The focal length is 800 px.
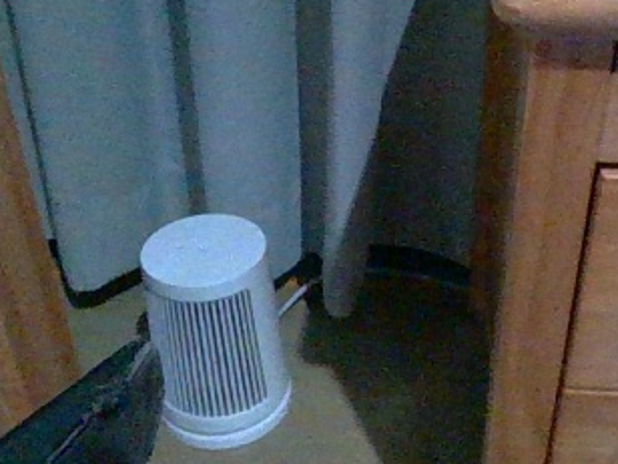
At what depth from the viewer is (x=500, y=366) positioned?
449 millimetres

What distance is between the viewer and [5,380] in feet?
1.349

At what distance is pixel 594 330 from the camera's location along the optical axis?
417mm

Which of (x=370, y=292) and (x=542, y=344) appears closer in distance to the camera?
(x=542, y=344)

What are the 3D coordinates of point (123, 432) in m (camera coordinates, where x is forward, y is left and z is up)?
(0.097, 0.021, -0.023)

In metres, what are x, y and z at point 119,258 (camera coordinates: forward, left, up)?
(0.878, 0.197, -0.027)

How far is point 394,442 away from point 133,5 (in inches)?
18.73

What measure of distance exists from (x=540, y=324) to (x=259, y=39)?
0.411 metres

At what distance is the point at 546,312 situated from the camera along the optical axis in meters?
0.418

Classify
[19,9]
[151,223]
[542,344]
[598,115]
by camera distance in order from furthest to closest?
[151,223]
[19,9]
[542,344]
[598,115]

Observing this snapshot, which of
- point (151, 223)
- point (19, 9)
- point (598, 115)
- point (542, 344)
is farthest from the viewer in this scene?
point (151, 223)

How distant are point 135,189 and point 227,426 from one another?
0.258 m

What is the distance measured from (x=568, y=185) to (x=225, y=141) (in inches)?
17.96

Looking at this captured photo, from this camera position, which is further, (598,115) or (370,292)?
(370,292)

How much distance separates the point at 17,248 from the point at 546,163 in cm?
26.6

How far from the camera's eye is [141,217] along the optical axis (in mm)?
870

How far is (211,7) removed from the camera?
0.706 m

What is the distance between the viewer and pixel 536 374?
44.3 cm

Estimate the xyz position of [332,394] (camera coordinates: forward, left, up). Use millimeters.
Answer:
(826, -25, -165)

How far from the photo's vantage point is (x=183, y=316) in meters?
0.731

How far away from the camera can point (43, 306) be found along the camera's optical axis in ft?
1.473

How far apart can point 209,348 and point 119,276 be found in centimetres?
20.0

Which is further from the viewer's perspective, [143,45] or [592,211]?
[143,45]
